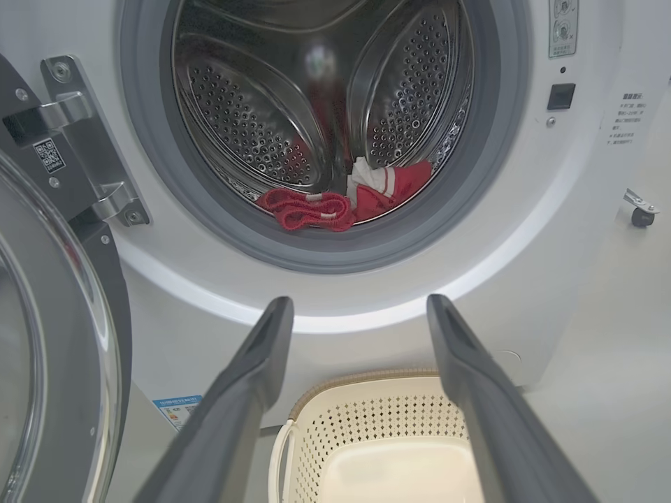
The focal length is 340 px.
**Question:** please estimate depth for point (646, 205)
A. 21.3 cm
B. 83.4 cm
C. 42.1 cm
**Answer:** B.

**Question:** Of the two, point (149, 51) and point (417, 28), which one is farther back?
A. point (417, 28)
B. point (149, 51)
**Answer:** A.

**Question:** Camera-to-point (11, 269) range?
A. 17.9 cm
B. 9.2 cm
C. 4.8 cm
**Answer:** A.

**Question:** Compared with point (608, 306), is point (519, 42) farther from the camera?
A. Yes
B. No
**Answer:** B.

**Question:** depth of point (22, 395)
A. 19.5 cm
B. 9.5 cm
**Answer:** A.

